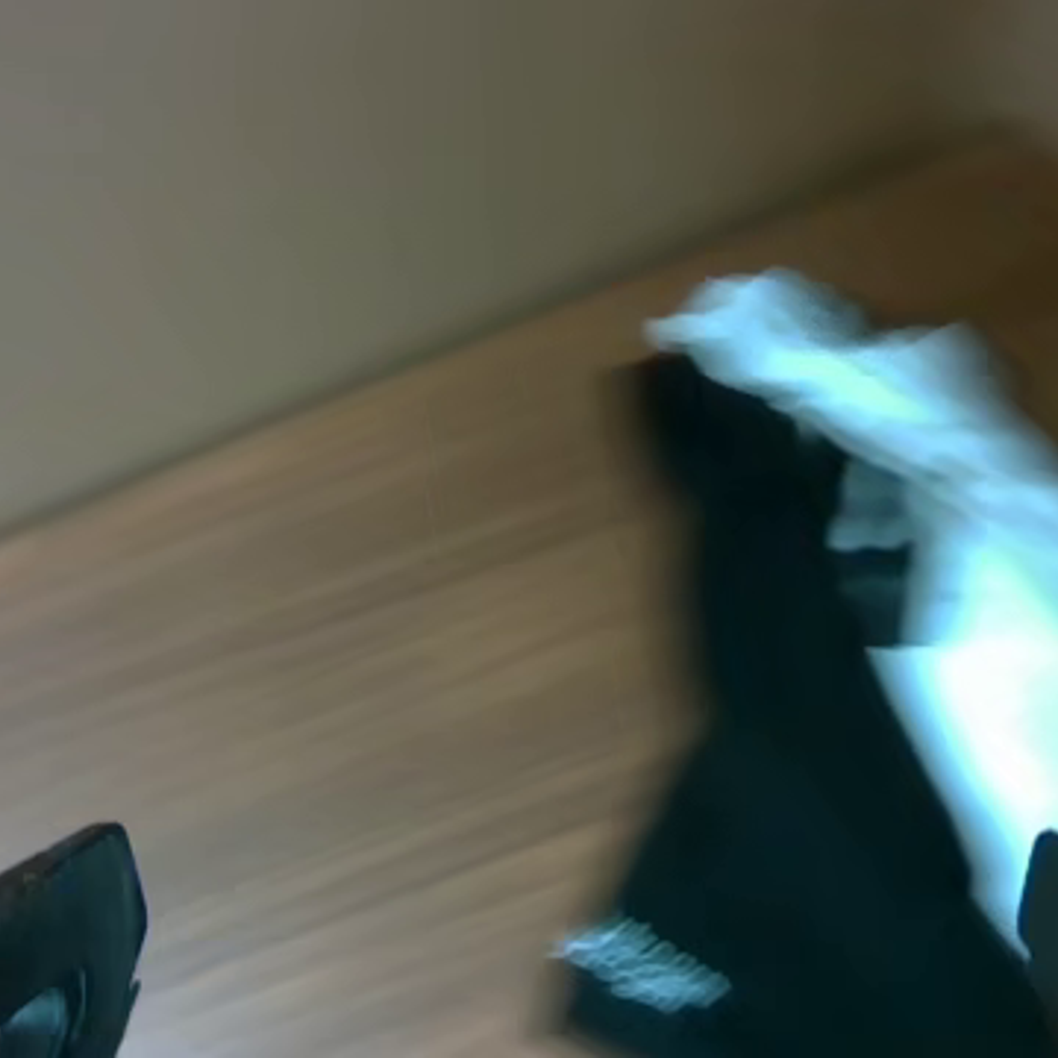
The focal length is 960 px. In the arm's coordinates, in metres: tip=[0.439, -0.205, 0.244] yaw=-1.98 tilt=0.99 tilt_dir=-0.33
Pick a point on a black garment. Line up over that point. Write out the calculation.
Black garment: at (797, 883)
Spot straight below the gripper: (697, 1039)
Error right in the picture ≈ 0.036 m
Error up in the picture ≈ 0.046 m
Picture right, in the arm's axes = (cos(yaw), sin(yaw)) = (cos(-1.98), sin(-1.98)) = (-0.398, -0.917)
Picture up, in the arm's axes = (-sin(yaw), cos(yaw)) = (0.917, -0.398)
Move = error right × picture right + error up × picture up = 0.036 × (-0.398, -0.917) + 0.046 × (0.917, -0.398) = (0.028, -0.051) m
New position = tip + move = (0.439, -0.205) + (0.028, -0.051) = (0.467, -0.256) m
Distance to move = √(0.028² + (-0.051)²) = 0.058 m
Already lined up (within 0.02 m)? 0.058 ≥ 0.02, so no
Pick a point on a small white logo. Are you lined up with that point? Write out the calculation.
Small white logo: at (653, 974)
Spot straight below the gripper: (697, 1039)
Error right in the picture ≈ -0.014 m
Error up in the picture ≈ 0.019 m
Picture right, in the arm's axes = (cos(yaw), sin(yaw)) = (cos(-1.98), sin(-1.98)) = (-0.398, -0.917)
Picture up, in the arm's axes = (-sin(yaw), cos(yaw)) = (0.917, -0.398)
Move = error right × picture right + error up × picture up = -0.014 × (-0.398, -0.917) + 0.019 × (0.917, -0.398) = (0.023, 0.005) m
New position = tip + move = (0.439, -0.205) + (0.023, 0.005) = (0.462, -0.200) m
Distance to move = √(0.023² + 0.005²) = 0.024 m
Lined up (within 0.02 m)? 0.024 ≥ 0.02, so no
